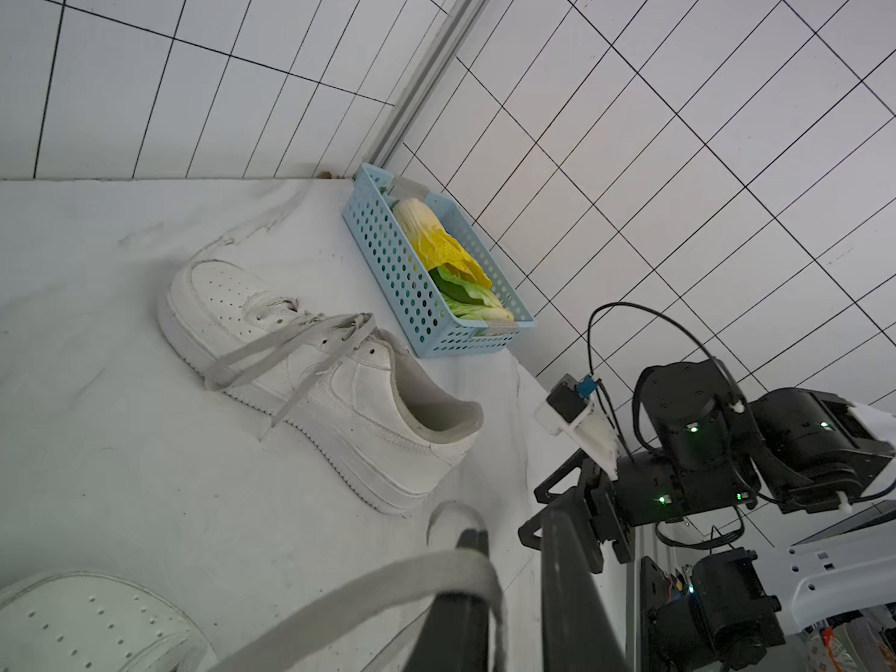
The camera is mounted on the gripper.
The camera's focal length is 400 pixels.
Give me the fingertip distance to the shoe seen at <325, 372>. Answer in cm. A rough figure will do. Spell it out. twenty-five centimetres
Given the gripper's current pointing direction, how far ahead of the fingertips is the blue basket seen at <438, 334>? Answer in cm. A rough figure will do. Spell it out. thirty-six centimetres
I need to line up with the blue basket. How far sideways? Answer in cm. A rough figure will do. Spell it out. six centimetres left
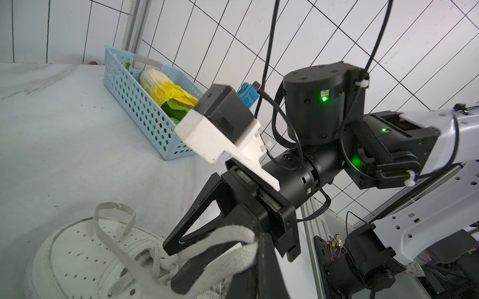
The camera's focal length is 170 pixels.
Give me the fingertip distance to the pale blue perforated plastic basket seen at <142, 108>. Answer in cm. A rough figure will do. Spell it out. thirty-five centimetres
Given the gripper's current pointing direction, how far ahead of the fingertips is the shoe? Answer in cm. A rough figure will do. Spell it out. four centimetres
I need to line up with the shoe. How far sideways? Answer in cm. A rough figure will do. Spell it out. fifteen centimetres left
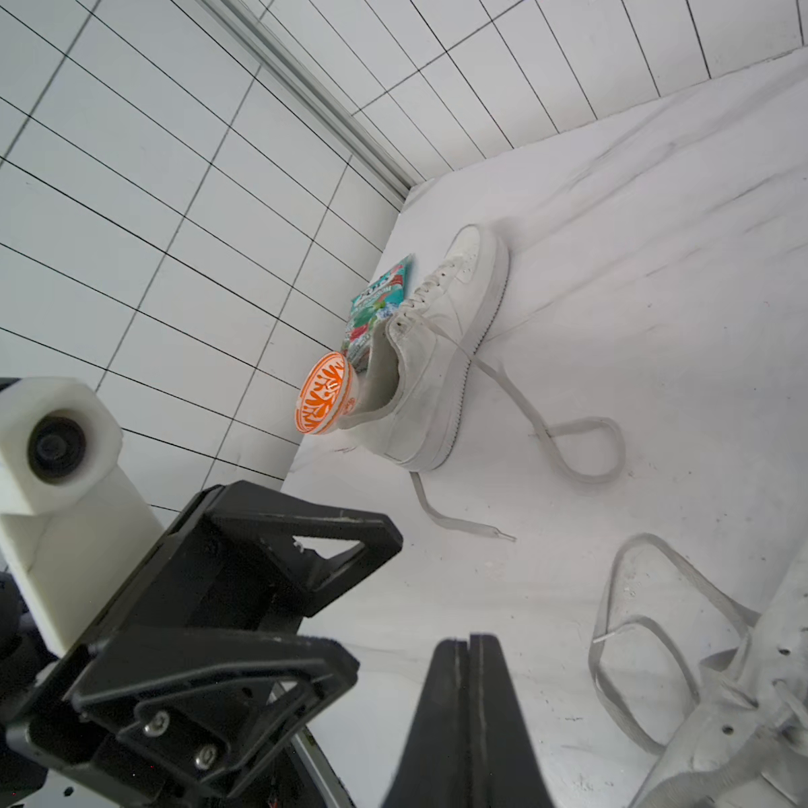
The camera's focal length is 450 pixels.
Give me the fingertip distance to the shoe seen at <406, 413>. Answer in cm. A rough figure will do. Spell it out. thirty-six centimetres
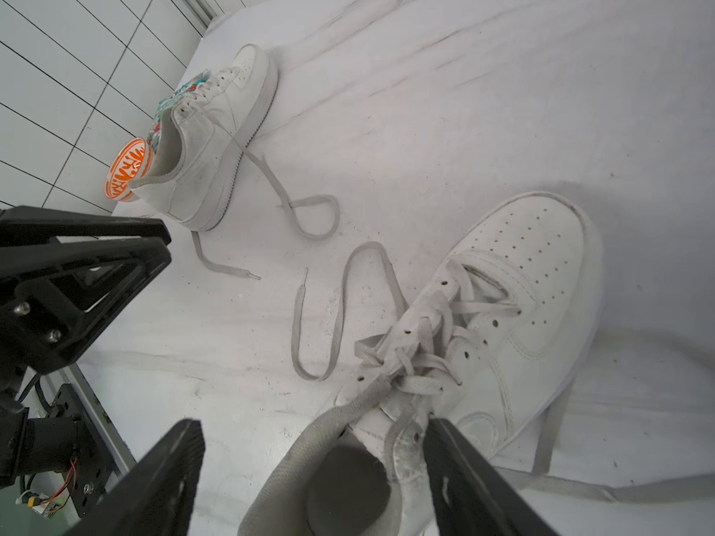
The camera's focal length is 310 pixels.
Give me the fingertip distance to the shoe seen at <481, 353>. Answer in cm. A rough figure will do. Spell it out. twelve centimetres
